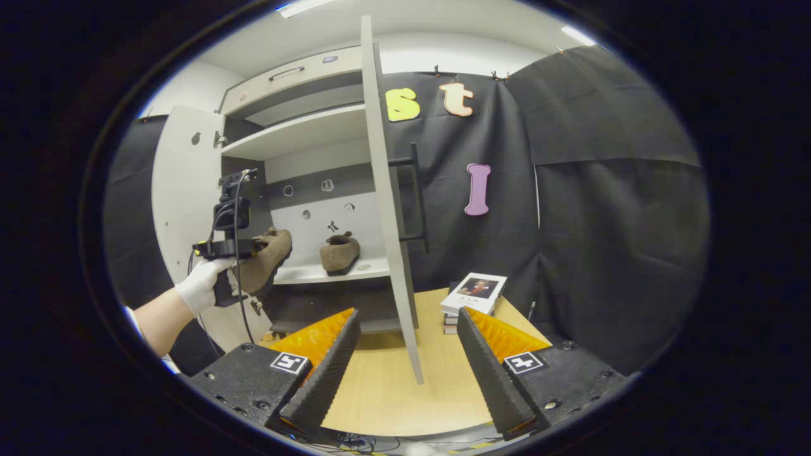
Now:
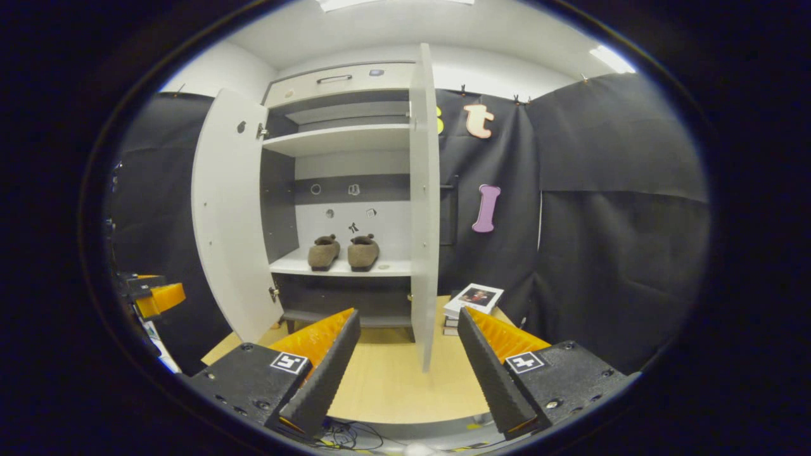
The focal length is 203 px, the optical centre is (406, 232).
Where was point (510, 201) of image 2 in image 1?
[503, 179]
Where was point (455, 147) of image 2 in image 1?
[435, 128]
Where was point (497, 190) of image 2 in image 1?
[486, 168]
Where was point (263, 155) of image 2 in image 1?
[224, 163]
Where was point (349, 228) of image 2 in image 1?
[328, 227]
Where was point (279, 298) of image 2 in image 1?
[264, 310]
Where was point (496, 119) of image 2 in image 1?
[476, 96]
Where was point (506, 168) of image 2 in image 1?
[493, 145]
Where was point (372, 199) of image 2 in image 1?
[348, 193]
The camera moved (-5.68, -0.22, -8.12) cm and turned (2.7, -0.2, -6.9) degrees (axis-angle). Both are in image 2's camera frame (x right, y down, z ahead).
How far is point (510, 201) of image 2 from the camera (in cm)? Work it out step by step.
In image 1: (503, 179)
Lens distortion: too large to triangulate
Estimated depth ≈ 104.3 cm
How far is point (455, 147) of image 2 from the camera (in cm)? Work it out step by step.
In image 1: (435, 128)
Lens distortion: too large to triangulate
Estimated depth ≈ 102.8 cm
